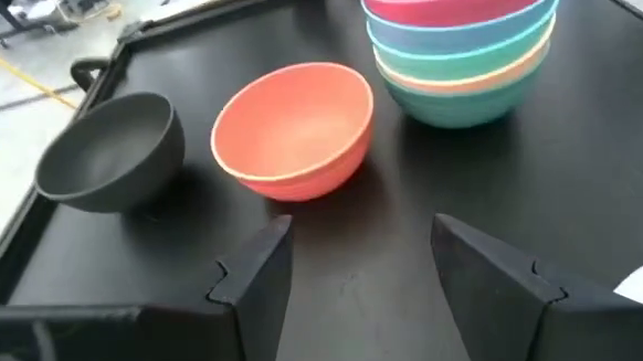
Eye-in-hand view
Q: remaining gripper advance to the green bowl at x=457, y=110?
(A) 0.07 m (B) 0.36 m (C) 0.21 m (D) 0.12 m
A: C
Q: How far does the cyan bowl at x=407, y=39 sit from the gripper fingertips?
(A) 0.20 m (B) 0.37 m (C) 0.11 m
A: A
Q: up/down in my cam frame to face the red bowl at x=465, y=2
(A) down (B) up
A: B
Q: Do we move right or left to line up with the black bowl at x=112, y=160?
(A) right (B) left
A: B
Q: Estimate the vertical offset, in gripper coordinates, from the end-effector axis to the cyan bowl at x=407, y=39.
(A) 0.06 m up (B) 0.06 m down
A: A
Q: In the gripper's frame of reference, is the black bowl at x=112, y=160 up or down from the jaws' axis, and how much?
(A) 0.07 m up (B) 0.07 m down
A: B
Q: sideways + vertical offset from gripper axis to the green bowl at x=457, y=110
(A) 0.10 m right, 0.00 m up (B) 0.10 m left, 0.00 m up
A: A
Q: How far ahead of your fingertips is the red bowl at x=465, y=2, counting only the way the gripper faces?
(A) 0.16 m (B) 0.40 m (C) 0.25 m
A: A
